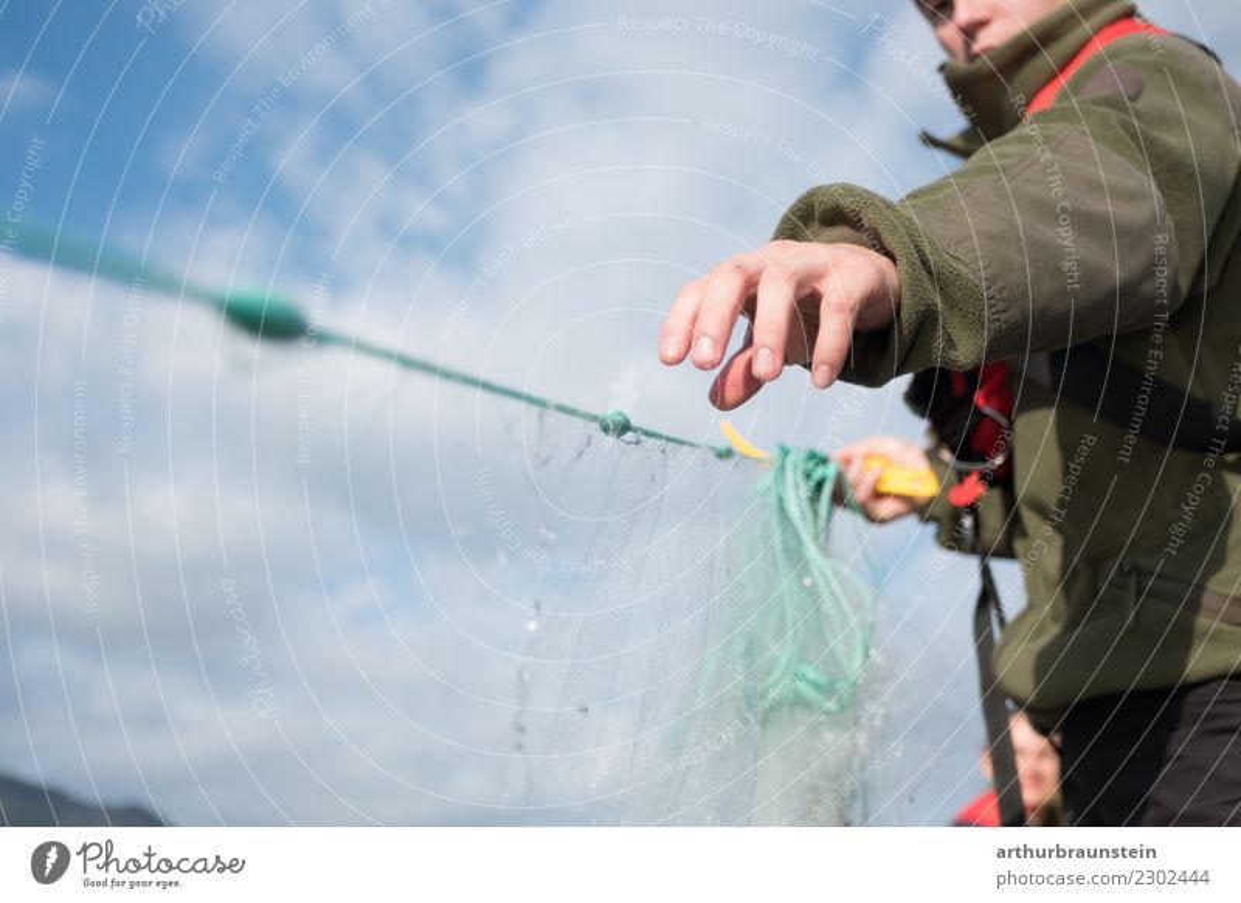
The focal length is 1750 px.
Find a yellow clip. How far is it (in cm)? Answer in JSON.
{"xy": [886, 478], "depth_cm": 170.5}
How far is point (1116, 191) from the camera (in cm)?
111.3
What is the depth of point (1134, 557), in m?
1.274
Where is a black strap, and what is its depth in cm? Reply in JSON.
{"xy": [995, 694], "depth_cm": 142.2}
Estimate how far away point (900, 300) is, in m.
1.016
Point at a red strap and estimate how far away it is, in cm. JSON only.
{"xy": [1086, 55], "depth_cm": 132.8}
